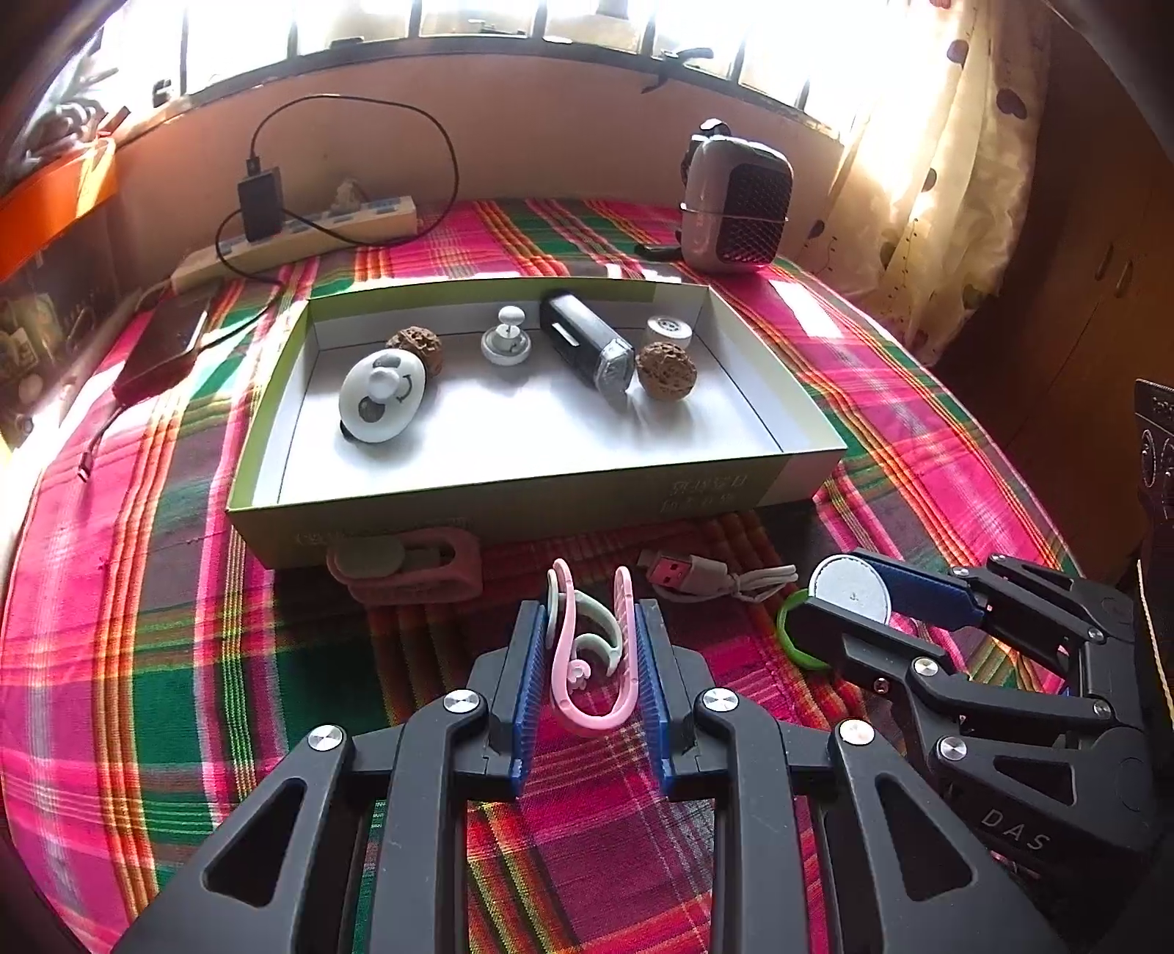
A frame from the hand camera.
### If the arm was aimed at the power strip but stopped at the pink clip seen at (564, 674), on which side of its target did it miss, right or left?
right

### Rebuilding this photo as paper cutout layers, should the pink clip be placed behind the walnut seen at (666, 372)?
no

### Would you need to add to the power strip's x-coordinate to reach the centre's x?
yes

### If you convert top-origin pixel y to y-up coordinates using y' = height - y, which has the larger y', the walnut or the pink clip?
the walnut

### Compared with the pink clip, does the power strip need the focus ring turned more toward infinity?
yes

